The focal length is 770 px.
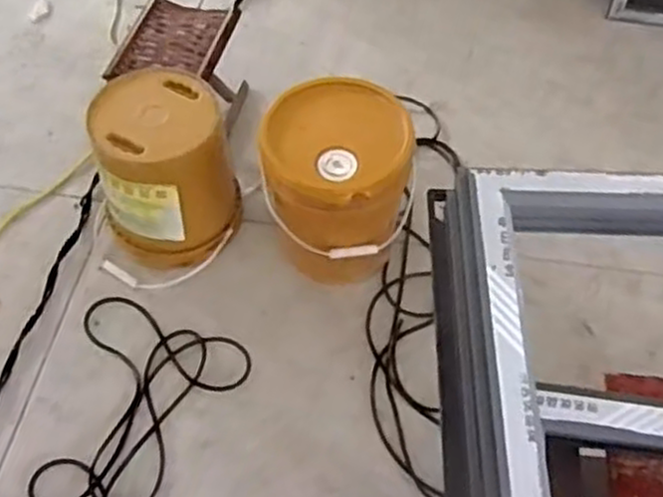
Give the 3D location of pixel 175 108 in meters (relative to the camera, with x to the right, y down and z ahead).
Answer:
(-0.326, -0.294, 1.612)

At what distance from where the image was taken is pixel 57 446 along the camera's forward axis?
1.534 metres

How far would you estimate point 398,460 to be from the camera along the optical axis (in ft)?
4.996

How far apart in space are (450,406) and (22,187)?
4.881 ft

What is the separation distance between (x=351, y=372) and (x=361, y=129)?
513 mm

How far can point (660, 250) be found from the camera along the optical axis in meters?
1.816

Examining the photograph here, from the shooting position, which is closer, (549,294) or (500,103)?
(549,294)

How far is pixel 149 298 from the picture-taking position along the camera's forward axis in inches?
67.86

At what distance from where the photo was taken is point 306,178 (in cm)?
151.2

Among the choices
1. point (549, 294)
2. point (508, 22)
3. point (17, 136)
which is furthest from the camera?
point (508, 22)

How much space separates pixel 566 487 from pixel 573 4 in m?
1.904

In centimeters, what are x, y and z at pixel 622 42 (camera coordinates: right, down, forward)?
(87.7, -62.1, 230.1)

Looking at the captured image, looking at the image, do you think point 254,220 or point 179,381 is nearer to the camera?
point 179,381

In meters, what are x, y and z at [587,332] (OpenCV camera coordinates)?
(0.553, 0.180, 1.659)

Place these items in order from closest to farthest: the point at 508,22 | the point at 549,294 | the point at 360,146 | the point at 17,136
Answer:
the point at 360,146 < the point at 549,294 < the point at 17,136 < the point at 508,22

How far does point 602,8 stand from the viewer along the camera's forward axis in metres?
2.307

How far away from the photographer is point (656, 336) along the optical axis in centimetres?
167.3

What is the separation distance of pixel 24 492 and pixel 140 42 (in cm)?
104.1

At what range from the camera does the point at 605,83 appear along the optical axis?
2.292m

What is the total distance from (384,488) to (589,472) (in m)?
0.769

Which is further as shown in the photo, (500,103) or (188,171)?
(500,103)

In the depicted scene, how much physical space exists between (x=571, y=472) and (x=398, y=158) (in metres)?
0.855

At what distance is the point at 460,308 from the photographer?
72.9cm
